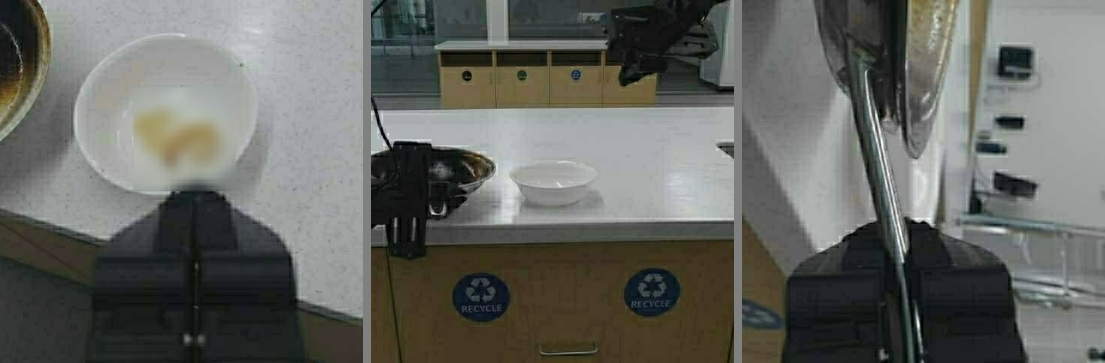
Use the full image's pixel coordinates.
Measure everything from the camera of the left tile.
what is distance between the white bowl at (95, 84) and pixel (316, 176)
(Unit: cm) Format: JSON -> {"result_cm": 19.1}
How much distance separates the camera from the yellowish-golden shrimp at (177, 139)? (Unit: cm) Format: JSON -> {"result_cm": 39.4}
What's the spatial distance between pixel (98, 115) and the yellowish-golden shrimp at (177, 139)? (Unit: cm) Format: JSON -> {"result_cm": 6.7}
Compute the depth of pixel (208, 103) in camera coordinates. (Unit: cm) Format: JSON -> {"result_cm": 40.0}
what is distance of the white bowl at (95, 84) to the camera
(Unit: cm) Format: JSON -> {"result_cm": 39.5}
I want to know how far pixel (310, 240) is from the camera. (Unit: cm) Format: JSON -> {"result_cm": 36.0}
